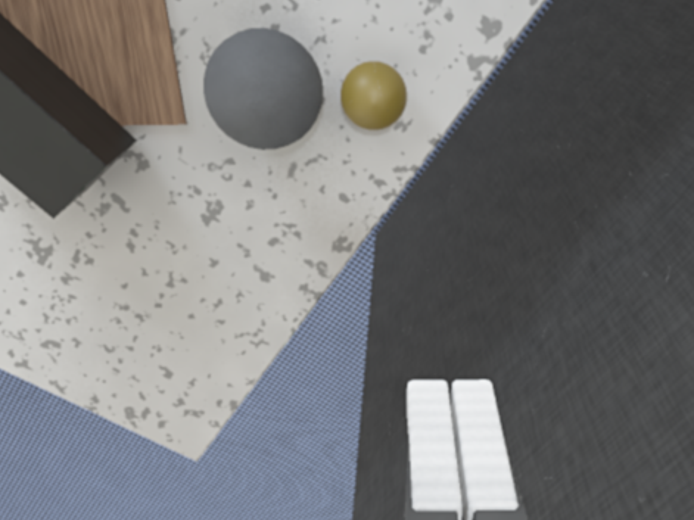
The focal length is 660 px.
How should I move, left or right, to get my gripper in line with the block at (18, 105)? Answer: left
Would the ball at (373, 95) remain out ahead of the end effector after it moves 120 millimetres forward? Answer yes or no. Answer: Yes.
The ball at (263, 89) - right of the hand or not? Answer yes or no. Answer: No.
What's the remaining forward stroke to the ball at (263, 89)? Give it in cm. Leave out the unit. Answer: 26.0
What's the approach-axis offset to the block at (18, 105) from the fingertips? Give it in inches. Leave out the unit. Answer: 10.8
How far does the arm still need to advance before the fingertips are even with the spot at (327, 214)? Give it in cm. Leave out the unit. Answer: 32.5
